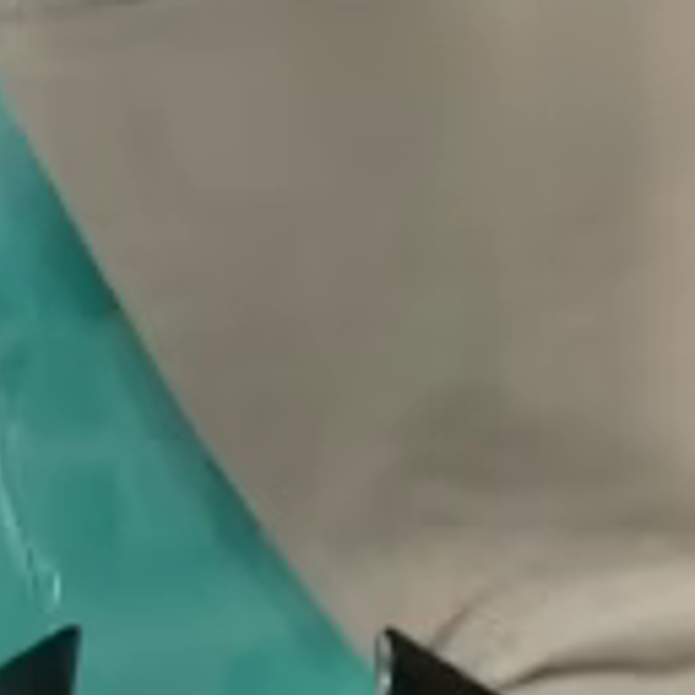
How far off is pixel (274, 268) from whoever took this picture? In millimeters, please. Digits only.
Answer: 215
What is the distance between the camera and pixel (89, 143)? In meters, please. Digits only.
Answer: 0.201
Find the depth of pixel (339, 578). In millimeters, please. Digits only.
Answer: 239
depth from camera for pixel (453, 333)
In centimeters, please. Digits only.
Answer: 22.7
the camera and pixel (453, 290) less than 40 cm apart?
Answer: Yes.
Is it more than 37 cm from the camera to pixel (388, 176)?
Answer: No.
